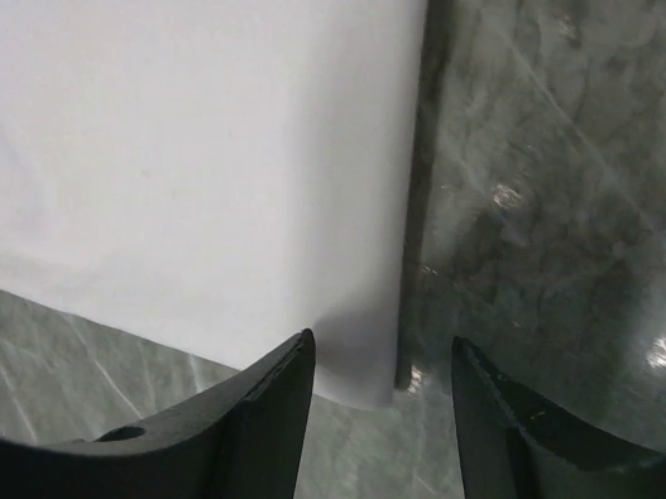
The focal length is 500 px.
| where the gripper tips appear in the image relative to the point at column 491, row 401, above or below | above |
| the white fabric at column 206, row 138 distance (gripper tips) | 0.10 m |
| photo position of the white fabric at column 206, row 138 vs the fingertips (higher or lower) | higher |
